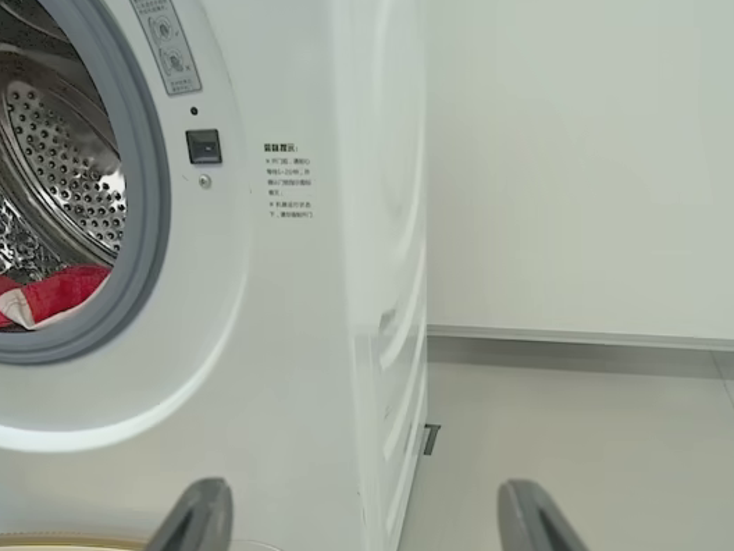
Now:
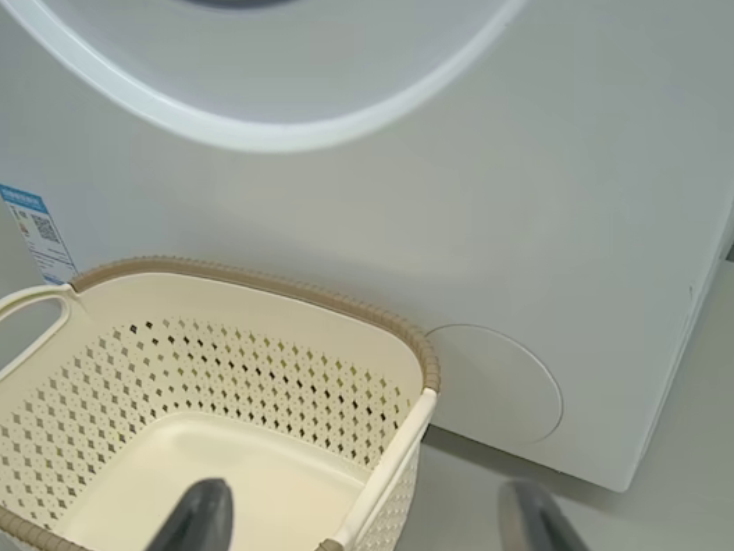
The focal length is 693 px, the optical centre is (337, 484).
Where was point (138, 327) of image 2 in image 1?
out of view
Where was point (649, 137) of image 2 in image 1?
[308, 419]
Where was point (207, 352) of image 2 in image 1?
out of view
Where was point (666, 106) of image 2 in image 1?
[311, 403]
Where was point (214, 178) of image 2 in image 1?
[28, 474]
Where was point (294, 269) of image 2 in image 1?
[99, 527]
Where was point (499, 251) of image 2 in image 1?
[242, 493]
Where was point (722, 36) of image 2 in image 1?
[327, 367]
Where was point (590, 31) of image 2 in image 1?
[257, 370]
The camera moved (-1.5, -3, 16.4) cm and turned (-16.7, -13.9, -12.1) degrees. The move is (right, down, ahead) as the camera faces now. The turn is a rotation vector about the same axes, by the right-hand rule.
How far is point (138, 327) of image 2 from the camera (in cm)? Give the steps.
Match in image 1: out of view, so can't triangulate
Depth by eye ≈ 51.9 cm
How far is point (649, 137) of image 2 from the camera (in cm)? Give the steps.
Match in image 1: (308, 419)
Lens distortion: small
With the camera's turn undone = (308, 419) rotated by (16.7, 13.9, 12.1) degrees = (521, 213)
Shift in x = 521 − 649 = -128 px
Pixels from centre = 521 − 337 = 184 px
Depth = (focal length × move right − pixels from centre × move ahead) ÷ shift = (693 × (-1.5) − 184 × 16.4) ÷ (-128) = (-1039.5 − 3017.6) ÷ (-128) = -4057.1 ÷ (-128) = 31.7 cm
